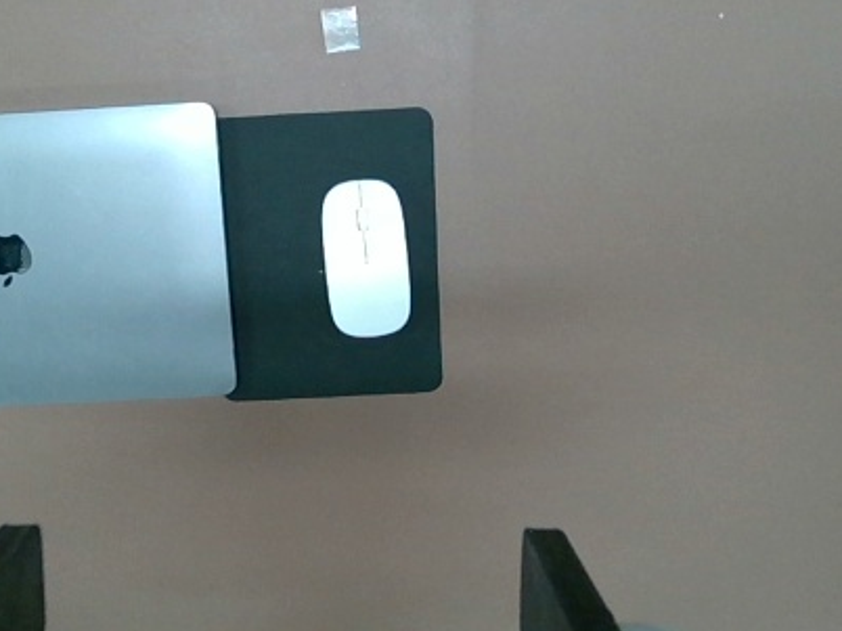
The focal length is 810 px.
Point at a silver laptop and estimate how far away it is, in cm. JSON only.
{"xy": [5, 260], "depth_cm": 57.7}
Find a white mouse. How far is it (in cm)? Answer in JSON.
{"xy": [367, 284], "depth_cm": 58.7}
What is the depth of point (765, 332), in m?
0.59
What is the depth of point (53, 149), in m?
0.57
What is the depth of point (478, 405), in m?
0.60
